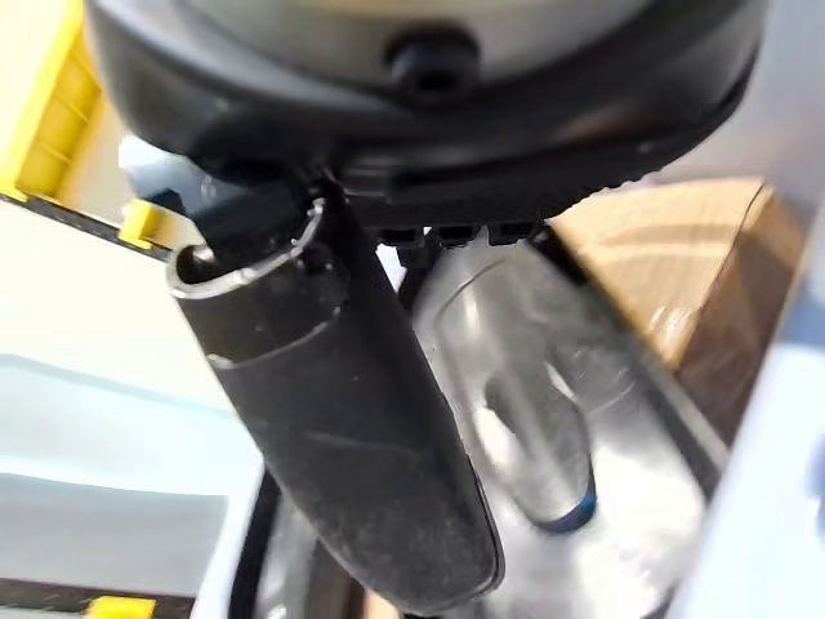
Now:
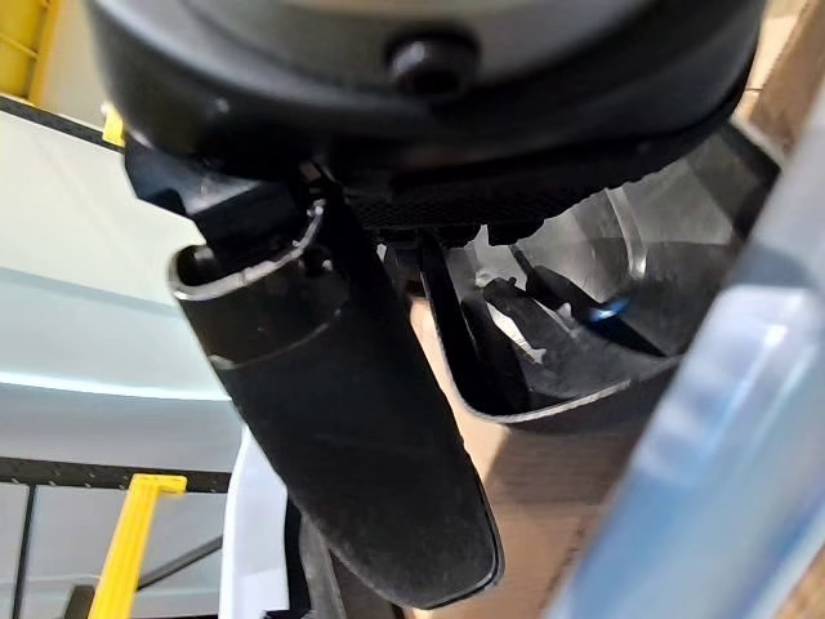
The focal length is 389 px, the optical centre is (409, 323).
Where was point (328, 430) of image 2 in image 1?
on the gripper
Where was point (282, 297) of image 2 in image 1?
on the gripper
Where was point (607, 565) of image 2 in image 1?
out of view
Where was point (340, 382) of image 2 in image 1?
on the gripper
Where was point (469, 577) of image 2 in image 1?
on the gripper
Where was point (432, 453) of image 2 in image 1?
on the gripper
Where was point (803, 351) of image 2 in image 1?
out of view
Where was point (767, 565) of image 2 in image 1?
out of view
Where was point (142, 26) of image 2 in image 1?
on the gripper
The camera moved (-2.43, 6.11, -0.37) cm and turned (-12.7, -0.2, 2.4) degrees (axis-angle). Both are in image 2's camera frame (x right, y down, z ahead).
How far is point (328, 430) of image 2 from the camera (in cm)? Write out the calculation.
In image 1: it moves with the camera, so can't triangulate
Depth ≈ 6.4 cm
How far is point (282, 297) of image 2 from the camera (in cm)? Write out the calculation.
In image 1: it moves with the camera, so can't triangulate
Depth ≈ 5.6 cm
